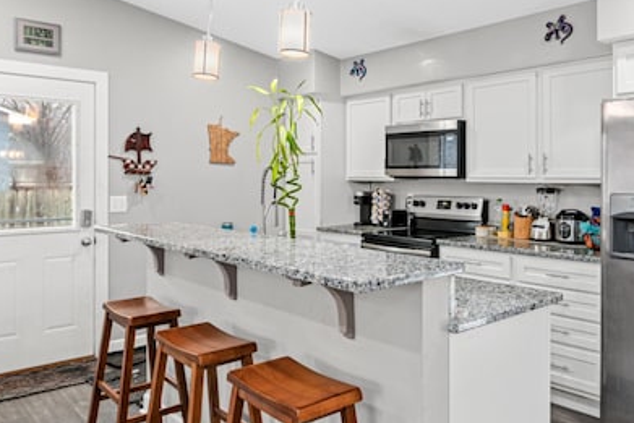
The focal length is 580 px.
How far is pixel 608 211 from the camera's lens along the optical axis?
2.73 metres

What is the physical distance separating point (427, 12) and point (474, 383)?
292cm

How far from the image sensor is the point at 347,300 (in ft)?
6.04

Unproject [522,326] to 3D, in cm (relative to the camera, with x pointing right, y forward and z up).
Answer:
(73, 197, -41)

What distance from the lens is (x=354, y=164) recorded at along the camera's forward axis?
5.22 meters

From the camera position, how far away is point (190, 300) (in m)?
2.85

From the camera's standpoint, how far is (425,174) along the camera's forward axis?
14.6ft

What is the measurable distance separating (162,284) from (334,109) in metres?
2.68

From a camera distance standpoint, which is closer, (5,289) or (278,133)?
(278,133)

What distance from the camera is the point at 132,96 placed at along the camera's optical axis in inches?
184

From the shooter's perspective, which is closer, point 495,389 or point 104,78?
point 495,389

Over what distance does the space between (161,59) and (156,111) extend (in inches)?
16.5

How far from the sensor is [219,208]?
5.16m

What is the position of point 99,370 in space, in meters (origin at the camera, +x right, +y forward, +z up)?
(-1.04, 2.87, -0.77)

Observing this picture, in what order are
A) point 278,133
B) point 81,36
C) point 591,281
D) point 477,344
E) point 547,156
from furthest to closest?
point 81,36
point 547,156
point 591,281
point 278,133
point 477,344

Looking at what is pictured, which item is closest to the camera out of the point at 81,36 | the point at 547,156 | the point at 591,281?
the point at 591,281

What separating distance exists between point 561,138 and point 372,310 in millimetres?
2449

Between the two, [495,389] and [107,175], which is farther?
[107,175]

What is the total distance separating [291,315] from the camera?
2.16 meters

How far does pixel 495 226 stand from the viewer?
4.29m

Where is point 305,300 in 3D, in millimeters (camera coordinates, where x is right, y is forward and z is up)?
(-37, 2087, -323)

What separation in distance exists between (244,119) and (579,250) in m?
3.13

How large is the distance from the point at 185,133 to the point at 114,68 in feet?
2.36
